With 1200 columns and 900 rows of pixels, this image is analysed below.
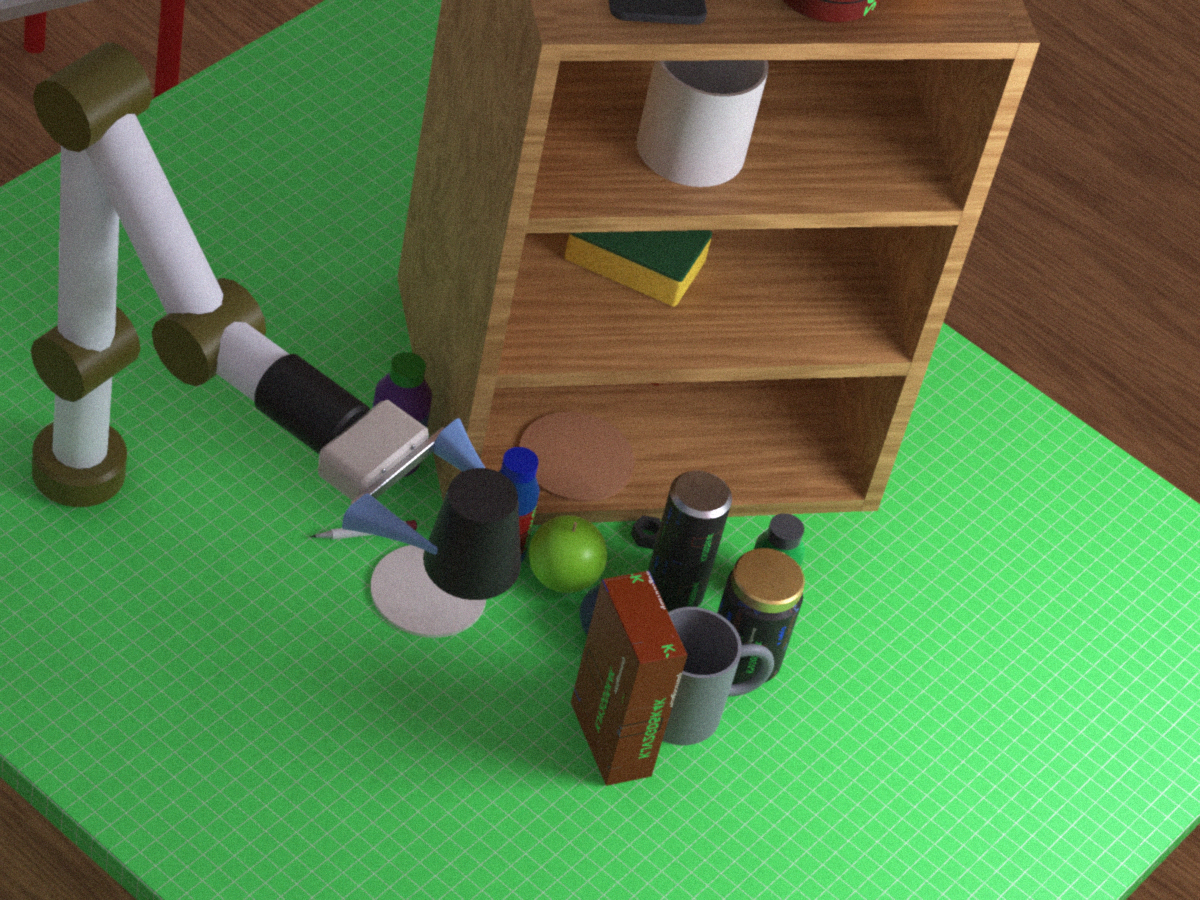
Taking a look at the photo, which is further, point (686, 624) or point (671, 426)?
point (671, 426)

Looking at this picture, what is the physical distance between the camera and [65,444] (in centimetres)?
263.8

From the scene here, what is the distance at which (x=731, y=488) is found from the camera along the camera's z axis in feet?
9.145

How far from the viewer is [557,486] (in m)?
2.750

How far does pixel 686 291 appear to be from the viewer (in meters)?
2.686

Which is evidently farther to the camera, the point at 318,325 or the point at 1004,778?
the point at 318,325

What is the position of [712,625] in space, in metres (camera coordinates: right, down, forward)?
(0.093, 0.145, 2.596)

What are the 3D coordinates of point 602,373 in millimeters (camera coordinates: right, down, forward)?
(2, -64, 2608)

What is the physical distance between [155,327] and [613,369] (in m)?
0.397

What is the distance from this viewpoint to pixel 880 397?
9.031 ft

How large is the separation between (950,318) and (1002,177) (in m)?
0.303

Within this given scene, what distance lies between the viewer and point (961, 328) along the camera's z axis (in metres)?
4.098

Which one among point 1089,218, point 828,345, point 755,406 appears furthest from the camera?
point 1089,218

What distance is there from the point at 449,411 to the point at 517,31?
16.74 inches

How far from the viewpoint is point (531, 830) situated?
252.5 centimetres

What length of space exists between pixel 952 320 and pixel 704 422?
1329mm

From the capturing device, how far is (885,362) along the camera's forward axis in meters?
2.667
